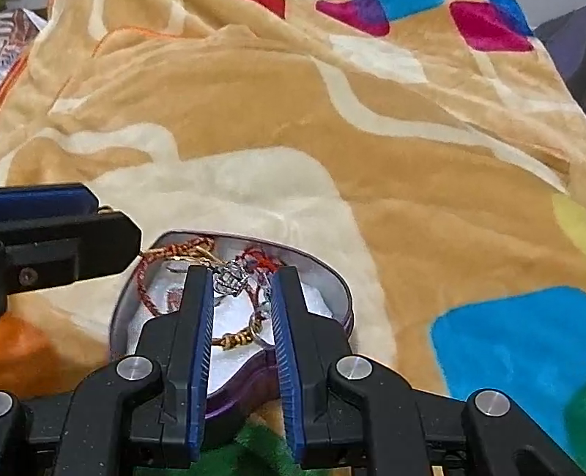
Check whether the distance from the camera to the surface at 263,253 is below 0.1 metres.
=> No.
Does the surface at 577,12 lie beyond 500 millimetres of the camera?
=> Yes.
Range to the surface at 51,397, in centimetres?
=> 7
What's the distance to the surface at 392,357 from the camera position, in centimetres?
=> 20
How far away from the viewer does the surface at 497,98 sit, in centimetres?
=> 49
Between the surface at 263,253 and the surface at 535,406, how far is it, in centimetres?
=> 15
